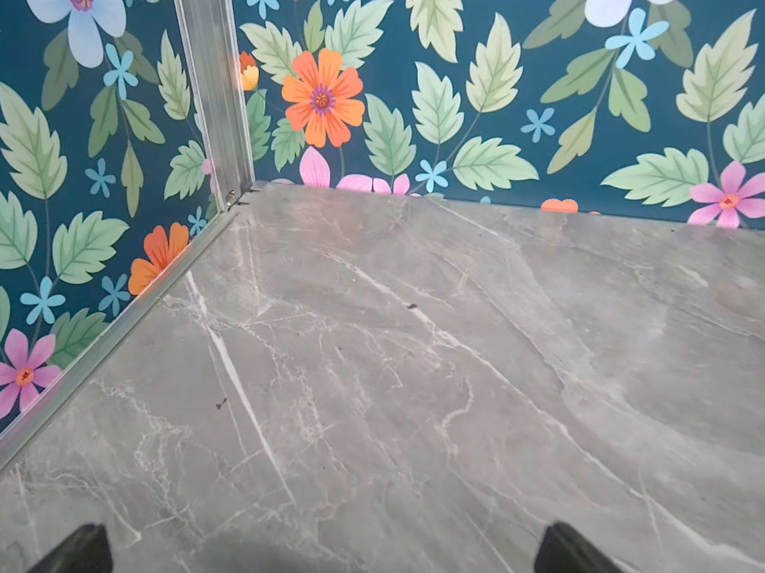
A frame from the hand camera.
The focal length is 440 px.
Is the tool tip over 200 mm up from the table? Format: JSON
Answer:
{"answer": false}
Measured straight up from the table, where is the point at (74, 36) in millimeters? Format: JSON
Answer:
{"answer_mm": 151}
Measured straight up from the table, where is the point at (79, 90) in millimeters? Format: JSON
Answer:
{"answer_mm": 120}
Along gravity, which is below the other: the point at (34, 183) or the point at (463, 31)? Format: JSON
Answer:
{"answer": "point at (34, 183)"}
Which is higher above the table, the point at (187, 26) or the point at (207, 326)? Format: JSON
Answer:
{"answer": "point at (187, 26)"}
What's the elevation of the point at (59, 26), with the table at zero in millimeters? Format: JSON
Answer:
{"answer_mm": 158}
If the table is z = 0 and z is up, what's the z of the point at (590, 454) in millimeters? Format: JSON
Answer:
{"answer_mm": 0}
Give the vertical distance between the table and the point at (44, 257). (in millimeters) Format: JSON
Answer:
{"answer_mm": 33}
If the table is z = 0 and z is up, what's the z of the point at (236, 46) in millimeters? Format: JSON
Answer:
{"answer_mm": 118}
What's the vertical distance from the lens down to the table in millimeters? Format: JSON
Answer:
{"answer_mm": 194}
